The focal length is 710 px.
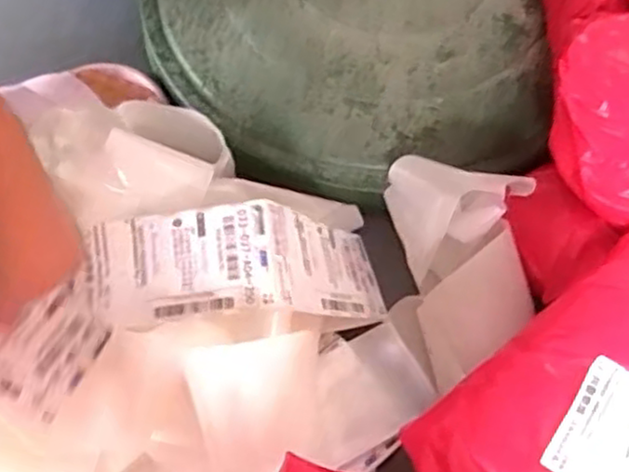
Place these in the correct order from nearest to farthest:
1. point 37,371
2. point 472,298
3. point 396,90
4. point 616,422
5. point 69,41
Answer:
point 616,422 < point 37,371 < point 472,298 < point 396,90 < point 69,41

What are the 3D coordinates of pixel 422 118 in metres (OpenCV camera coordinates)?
(0.089, -0.096, 0.585)

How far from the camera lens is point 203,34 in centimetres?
62.7

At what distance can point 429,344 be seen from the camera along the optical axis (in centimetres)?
53.8

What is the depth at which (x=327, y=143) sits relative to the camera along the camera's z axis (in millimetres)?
583

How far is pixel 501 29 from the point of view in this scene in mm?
610

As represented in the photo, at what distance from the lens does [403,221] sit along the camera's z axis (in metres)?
0.56

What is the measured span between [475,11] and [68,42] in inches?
16.67

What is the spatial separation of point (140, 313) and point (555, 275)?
0.30m

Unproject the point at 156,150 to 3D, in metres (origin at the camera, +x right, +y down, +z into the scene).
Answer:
(-0.110, -0.059, 0.510)

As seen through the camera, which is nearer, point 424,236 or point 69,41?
point 424,236

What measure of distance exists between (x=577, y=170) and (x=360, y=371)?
0.703 feet

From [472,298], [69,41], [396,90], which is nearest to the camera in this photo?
[472,298]

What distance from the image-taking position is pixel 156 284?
481mm

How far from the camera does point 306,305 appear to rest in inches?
19.34

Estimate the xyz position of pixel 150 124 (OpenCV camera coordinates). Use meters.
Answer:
(-0.126, -0.086, 0.563)

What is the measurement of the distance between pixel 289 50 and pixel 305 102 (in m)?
0.05

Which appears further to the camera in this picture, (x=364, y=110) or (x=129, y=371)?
(x=364, y=110)

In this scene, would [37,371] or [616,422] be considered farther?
[37,371]

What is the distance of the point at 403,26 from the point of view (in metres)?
0.60

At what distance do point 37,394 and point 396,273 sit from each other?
0.28 m

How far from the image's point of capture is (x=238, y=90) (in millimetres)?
606

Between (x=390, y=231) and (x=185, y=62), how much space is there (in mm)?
226
